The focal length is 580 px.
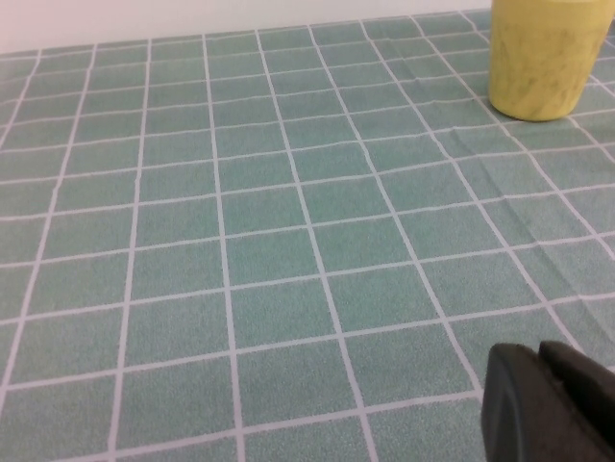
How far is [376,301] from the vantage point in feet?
0.952

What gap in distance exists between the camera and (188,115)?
0.444 m

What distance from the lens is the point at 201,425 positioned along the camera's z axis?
0.781 feet

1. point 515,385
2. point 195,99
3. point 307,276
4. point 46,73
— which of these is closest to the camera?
point 515,385

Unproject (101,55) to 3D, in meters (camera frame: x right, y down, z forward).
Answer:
(-0.189, -0.165, 0.535)

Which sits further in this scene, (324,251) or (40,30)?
(40,30)

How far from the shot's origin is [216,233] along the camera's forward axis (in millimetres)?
336

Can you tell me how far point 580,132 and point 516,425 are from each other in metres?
0.369

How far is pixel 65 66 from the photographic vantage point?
519 millimetres

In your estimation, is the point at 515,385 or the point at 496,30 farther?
the point at 496,30

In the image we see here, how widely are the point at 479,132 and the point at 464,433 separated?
0.239m

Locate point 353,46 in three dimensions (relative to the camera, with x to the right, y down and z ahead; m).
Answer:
(0.039, -0.172, 0.529)

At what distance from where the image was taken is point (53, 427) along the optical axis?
241 millimetres

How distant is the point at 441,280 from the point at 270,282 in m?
0.088

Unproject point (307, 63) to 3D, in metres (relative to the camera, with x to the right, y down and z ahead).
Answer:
(-0.001, -0.150, 0.506)

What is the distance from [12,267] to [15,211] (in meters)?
0.053

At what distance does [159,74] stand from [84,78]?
6.4 centimetres

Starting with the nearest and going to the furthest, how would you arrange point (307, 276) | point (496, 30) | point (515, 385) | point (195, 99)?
point (515, 385) < point (307, 276) < point (496, 30) < point (195, 99)

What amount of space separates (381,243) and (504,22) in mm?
184

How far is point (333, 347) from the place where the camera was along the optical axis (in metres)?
0.267

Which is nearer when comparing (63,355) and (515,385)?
(515,385)

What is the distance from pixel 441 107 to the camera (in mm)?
438

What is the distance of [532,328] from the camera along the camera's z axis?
0.273 m
